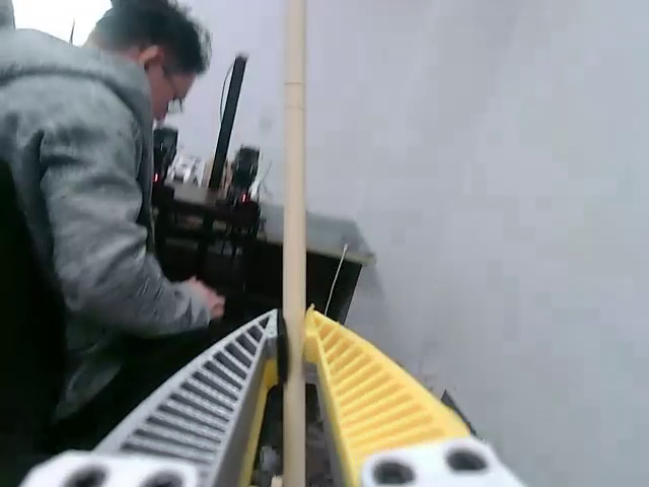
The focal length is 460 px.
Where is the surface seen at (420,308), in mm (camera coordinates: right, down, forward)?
(359, 241, 1543)

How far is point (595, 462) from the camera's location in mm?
822

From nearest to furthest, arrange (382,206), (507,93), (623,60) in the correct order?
(623,60), (507,93), (382,206)

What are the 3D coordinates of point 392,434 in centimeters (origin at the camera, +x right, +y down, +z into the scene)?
(1.5, 3.6, 8.5)

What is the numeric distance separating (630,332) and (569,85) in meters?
0.617

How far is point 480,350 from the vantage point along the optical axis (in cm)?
121.0

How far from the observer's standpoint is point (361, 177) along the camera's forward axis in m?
1.931

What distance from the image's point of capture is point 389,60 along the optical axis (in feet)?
6.103

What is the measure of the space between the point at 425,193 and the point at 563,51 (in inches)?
24.15

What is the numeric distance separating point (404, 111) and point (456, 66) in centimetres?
29.6

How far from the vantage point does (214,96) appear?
2035mm

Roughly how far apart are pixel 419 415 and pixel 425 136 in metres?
1.719

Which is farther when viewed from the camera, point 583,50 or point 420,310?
point 420,310

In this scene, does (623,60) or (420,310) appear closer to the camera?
(623,60)

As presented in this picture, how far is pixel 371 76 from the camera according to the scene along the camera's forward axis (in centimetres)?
188.1

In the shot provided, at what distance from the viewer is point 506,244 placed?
3.934ft

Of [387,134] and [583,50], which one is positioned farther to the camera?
[387,134]

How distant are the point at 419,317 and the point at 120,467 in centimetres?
153.2

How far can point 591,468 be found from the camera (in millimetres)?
825

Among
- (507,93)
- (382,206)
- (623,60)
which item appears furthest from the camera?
(382,206)

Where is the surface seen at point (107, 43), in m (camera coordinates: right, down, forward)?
(-0.353, -0.333, 0.794)

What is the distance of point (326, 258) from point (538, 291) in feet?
2.142

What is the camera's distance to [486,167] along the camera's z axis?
1.364 metres
